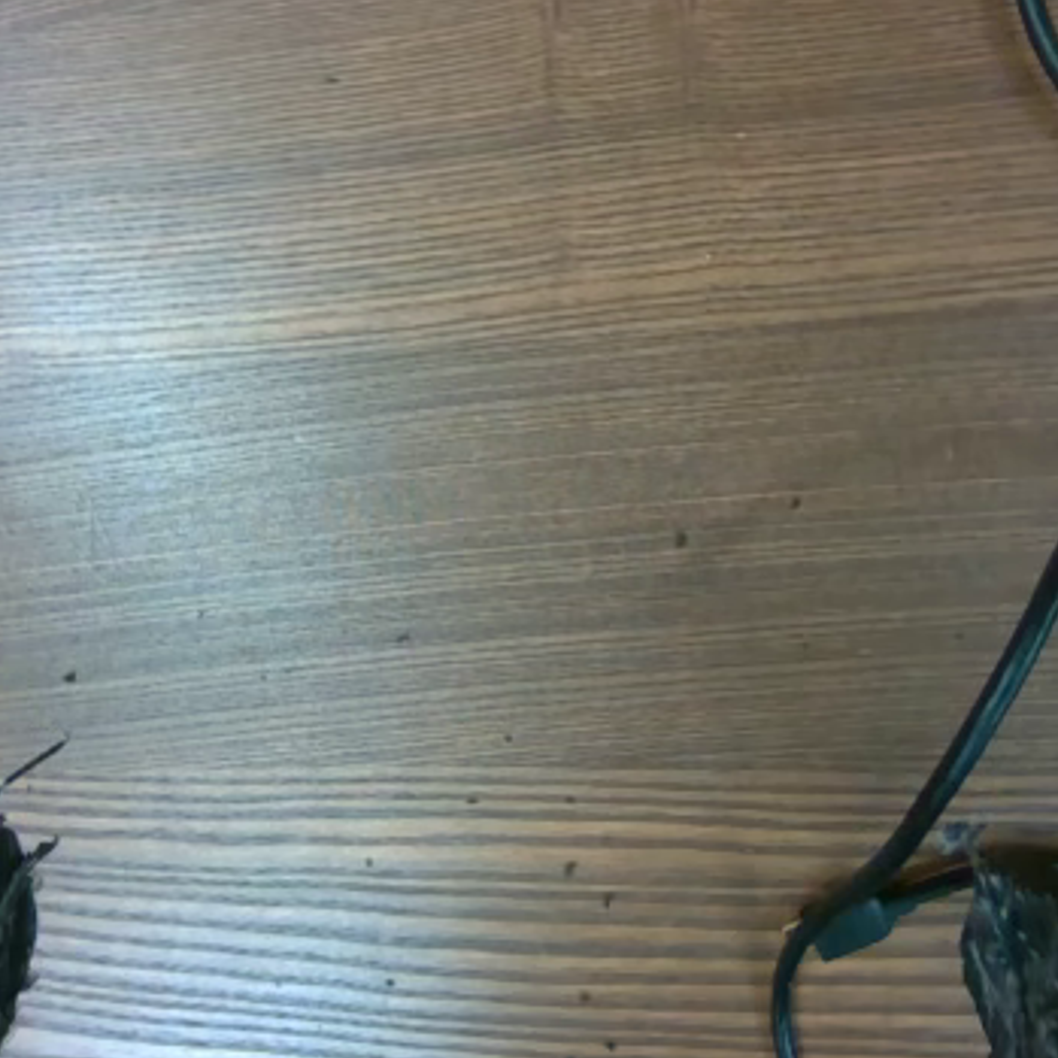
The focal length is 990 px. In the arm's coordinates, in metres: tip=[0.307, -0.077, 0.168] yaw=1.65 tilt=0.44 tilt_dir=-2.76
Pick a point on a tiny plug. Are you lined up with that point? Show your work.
Tiny plug: pixel (847, 923)
Going straight down, the gripper lands at: (599, 642)
Gap right in the image ≈ 0.069 m
Gap up in the image ≈ -0.076 m
Image right, in the arm's axes = (cos(yaw), sin(yaw)) = (cos(1.65), sin(1.65)) = (-0.079, 0.997)
Image up, in the arm's axes = (-sin(yaw), cos(yaw)) = (-0.997, -0.079)
Move = gap right × image right + gap up × image up = 0.069 × (-0.079, 0.997) + (-0.076) × (-0.997, -0.079) = (0.070, 0.075) m
Target = tip + move = (0.307, -0.077) + (0.070, 0.075) = (0.377, -0.002) m
Distance to move = √(0.070² + 0.075²) = 0.103 m
Lined up (within 0.02 m)? 0.103 ≥ 0.02, so no
